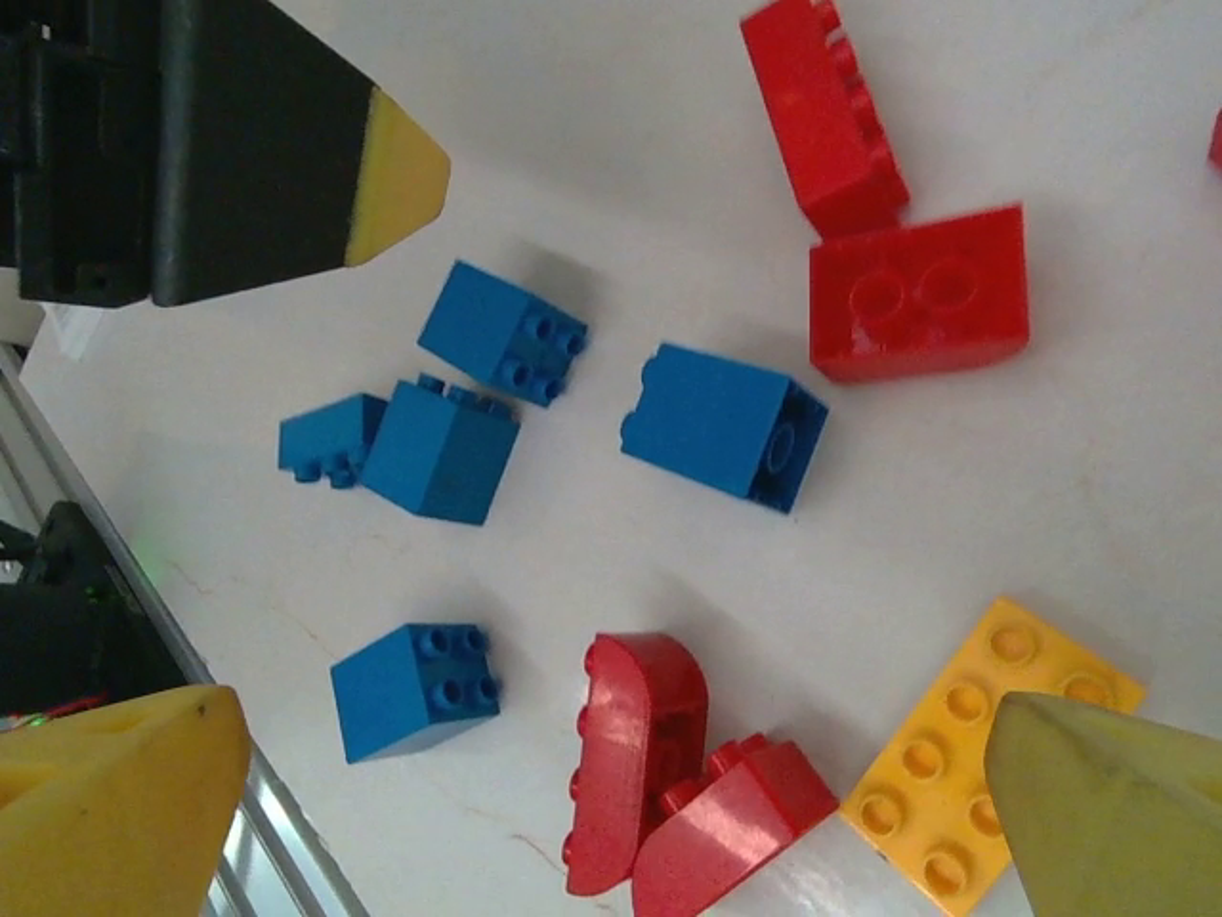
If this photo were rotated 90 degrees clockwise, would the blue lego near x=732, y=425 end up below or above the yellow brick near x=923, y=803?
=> above
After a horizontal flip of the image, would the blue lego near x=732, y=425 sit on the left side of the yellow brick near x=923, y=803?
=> no
